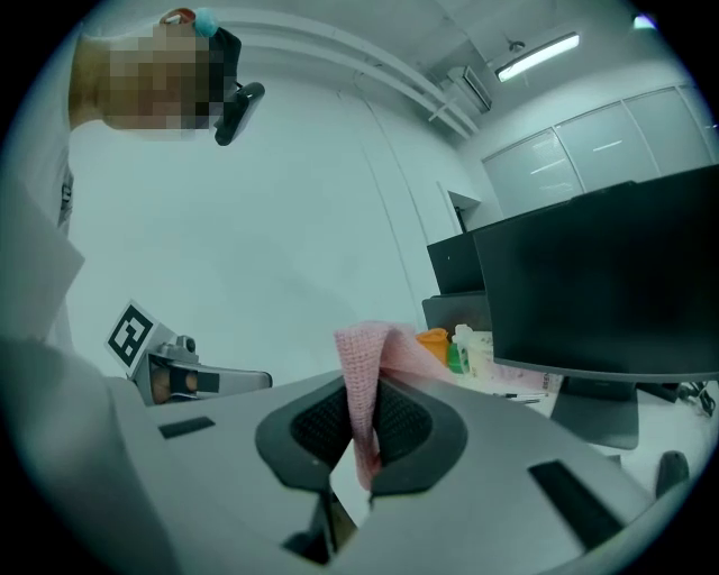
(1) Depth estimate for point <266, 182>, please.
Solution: 66.3 cm
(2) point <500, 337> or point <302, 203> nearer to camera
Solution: Point <500, 337>
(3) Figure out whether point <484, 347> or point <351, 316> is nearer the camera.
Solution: Point <484, 347>
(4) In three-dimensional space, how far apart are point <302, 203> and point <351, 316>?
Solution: 58.6 cm
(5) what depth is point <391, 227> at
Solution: 101.2 cm
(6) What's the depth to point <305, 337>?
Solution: 67.6 cm
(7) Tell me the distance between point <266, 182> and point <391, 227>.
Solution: 72.6 cm
